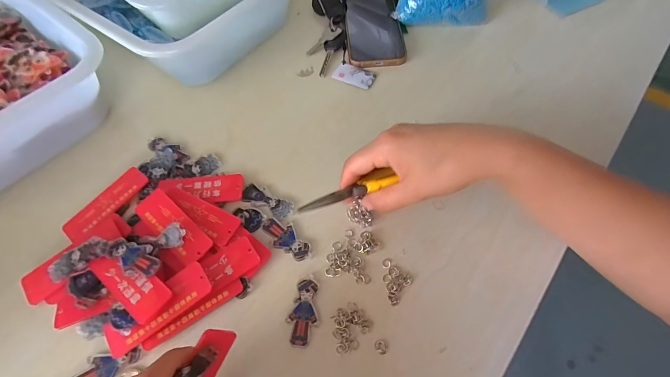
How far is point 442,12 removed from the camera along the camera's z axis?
1.338 feet

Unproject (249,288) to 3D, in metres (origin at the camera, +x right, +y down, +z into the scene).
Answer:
(-0.072, 0.084, 0.267)

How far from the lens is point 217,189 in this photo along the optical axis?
311 millimetres

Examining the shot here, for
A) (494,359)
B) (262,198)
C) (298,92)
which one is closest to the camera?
(494,359)

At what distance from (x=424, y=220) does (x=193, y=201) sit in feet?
0.718

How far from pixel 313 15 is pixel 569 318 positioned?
101.5 cm

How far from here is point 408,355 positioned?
0.240 m

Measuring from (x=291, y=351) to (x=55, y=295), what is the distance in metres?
0.204

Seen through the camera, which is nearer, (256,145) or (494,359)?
(494,359)

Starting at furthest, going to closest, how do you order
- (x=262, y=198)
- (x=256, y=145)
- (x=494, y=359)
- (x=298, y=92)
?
1. (x=298, y=92)
2. (x=256, y=145)
3. (x=262, y=198)
4. (x=494, y=359)

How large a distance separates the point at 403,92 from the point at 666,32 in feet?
1.212

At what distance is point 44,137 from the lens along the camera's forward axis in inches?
12.53

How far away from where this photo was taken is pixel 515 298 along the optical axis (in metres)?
0.257

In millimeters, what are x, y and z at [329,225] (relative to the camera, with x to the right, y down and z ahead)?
(-5, 34, 291)

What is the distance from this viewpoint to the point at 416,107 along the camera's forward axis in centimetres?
36.0

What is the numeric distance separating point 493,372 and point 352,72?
33.4 centimetres

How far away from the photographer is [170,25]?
0.347 metres

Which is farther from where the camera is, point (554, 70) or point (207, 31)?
point (554, 70)

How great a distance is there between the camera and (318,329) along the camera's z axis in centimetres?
24.9

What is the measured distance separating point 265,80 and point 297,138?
0.103 meters

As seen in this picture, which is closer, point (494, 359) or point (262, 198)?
point (494, 359)

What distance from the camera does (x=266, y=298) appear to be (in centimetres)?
26.3

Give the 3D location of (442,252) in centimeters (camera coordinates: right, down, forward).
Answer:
(9.4, 5.7, 27.8)
